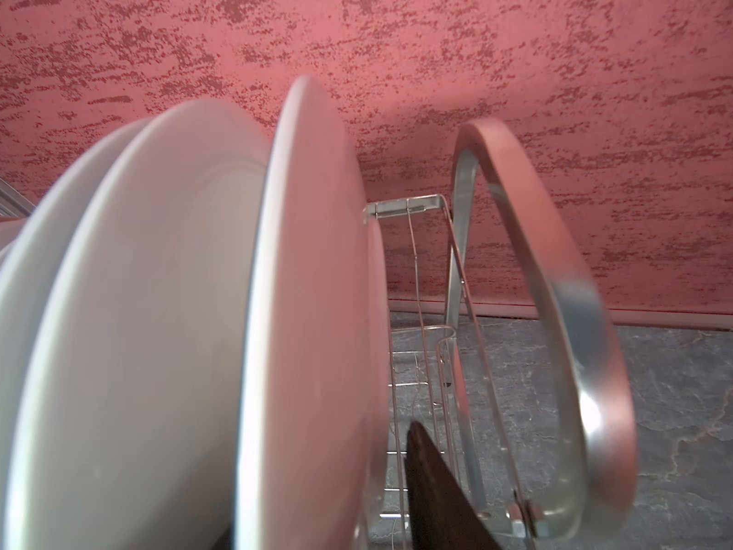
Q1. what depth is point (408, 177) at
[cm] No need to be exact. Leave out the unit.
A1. 37

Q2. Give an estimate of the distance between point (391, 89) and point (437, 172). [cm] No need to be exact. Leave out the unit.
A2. 10

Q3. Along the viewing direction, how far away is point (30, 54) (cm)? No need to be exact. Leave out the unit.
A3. 31

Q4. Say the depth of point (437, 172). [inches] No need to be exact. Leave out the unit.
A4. 14

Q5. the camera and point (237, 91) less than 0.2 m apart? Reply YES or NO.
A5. NO

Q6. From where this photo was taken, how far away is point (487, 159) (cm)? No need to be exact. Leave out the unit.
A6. 12

